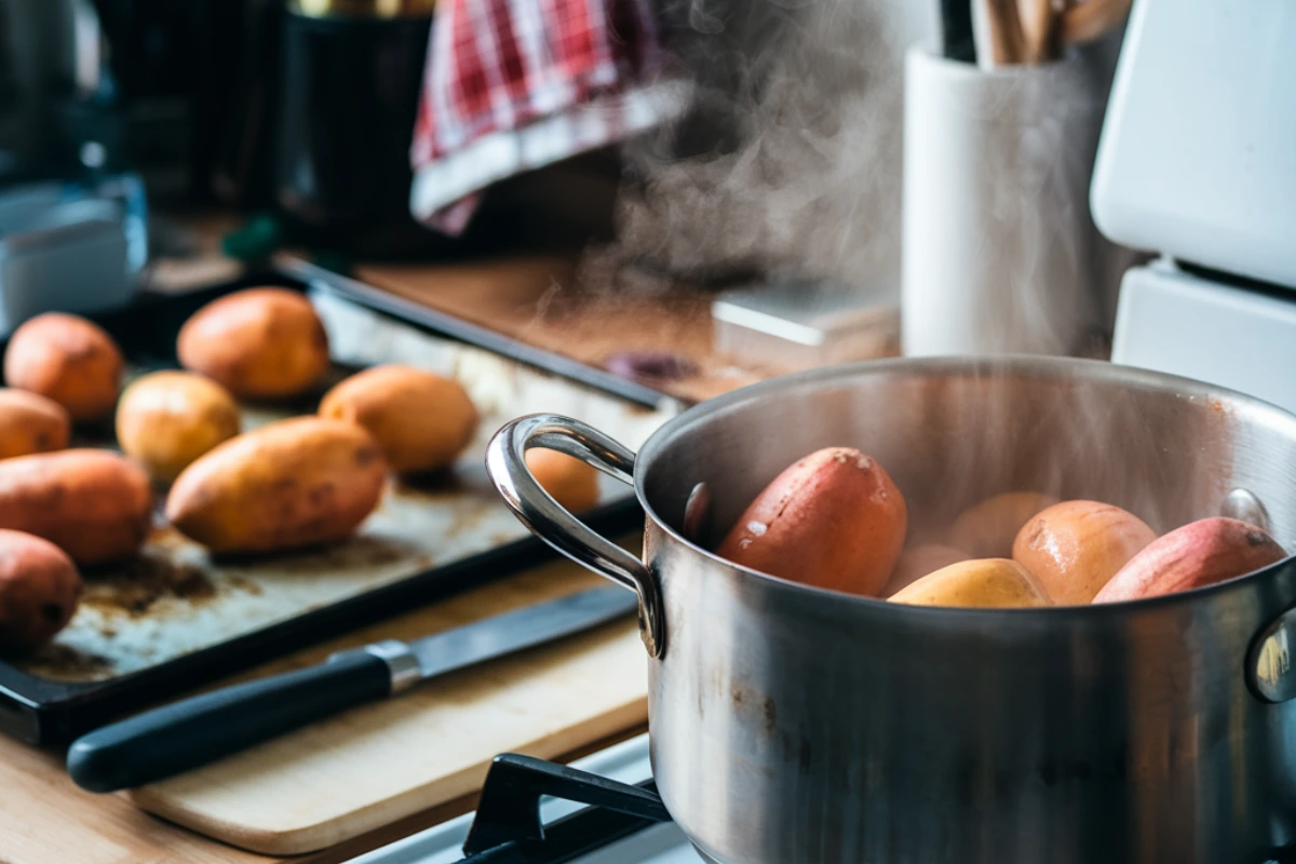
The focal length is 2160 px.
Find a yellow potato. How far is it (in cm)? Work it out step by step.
Location: (280, 487)
Edges: (166, 513), (383, 463)
Span in the image = sqrt((383 - 166)**2 + (513 - 463)**2) = 223 px
Physical span ~ 11.1 cm
Distance from the camera = focal length * physical span / span in the image = 2160 * 11.1 / 223 = 107.5 cm
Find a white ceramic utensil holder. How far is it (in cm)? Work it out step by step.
Location: (999, 208)
Edges: (999, 69), (1002, 354)
Span in the image = sqrt((1002 - 999)**2 + (354 - 69)**2) = 285 px
Physical span ~ 15.6 cm
Distance from the camera = focal length * physical span / span in the image = 2160 * 15.6 / 285 = 118.2 cm
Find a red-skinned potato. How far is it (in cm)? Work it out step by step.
Location: (1192, 559)
Edges: (1094, 597), (1270, 537)
Span in the image = sqrt((1270 - 1094)**2 + (597 - 537)**2) = 186 px
Physical span ~ 6.5 cm
Distance from the camera = focal length * physical span / span in the image = 2160 * 6.5 / 186 = 75.5 cm
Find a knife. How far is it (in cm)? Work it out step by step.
Location: (316, 690)
Edges: (67, 772), (631, 593)
Span in the image = sqrt((631 - 67)**2 + (772 - 593)**2) = 592 px
Physical span ~ 25.3 cm
Distance from the camera = focal length * physical span / span in the image = 2160 * 25.3 / 592 = 92.3 cm
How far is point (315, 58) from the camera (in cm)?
155.2
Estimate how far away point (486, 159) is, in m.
1.482
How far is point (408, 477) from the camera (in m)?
1.190
